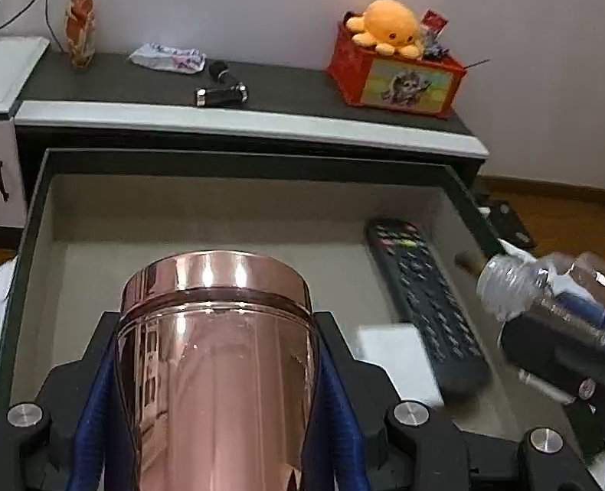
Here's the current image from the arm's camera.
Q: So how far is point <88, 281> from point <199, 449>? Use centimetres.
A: 20.9 cm
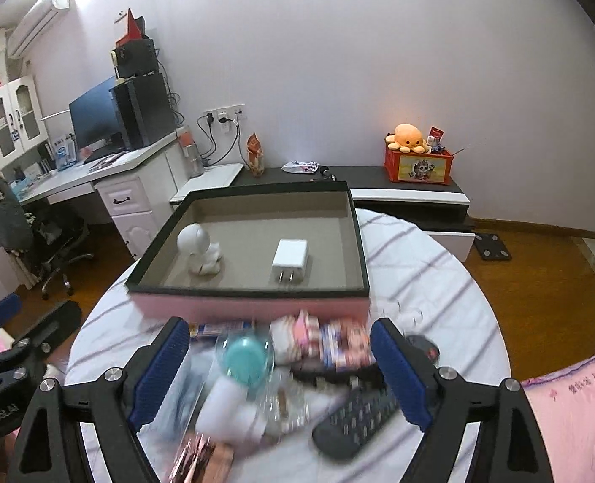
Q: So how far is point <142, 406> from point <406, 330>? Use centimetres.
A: 26.0 cm
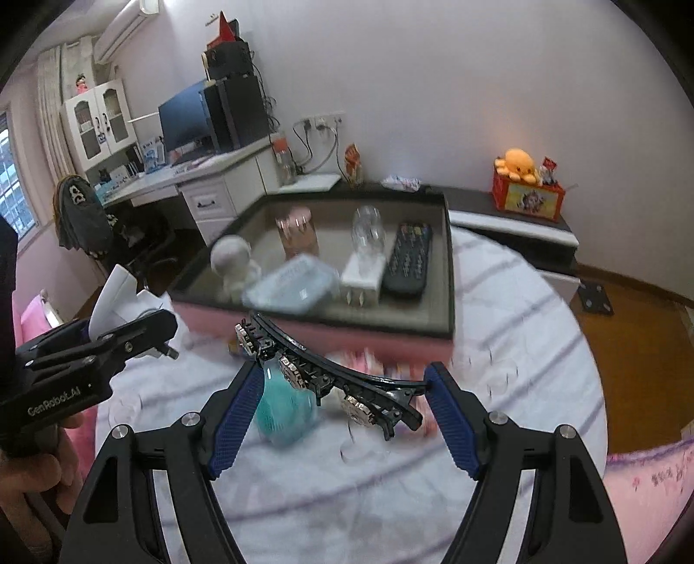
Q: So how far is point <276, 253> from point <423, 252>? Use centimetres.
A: 19.6 cm
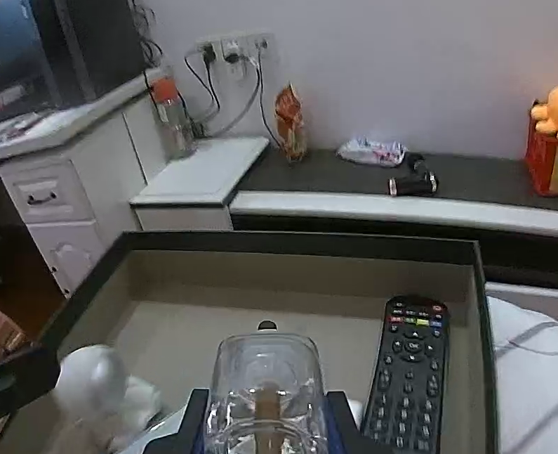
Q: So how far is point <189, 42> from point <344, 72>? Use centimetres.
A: 49.6 cm
